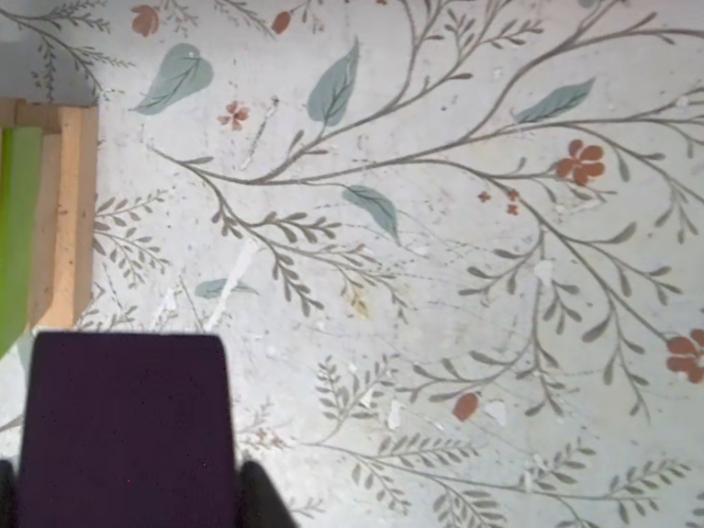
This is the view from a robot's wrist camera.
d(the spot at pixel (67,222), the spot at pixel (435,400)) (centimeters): 15
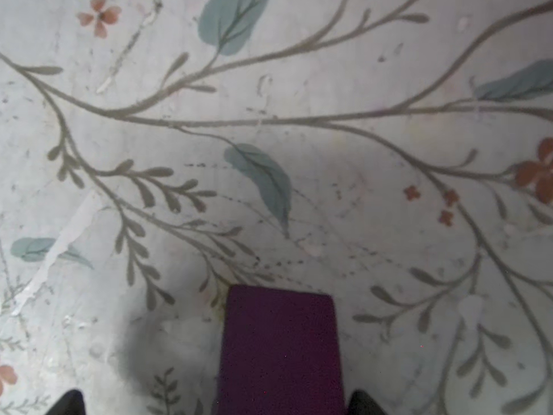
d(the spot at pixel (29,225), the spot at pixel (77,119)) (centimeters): 3
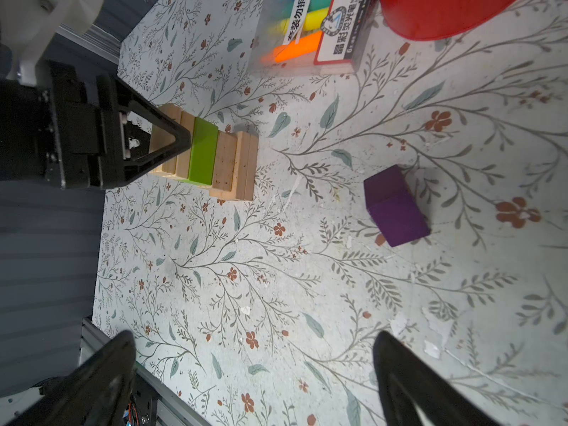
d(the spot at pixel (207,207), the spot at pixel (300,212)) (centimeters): 15
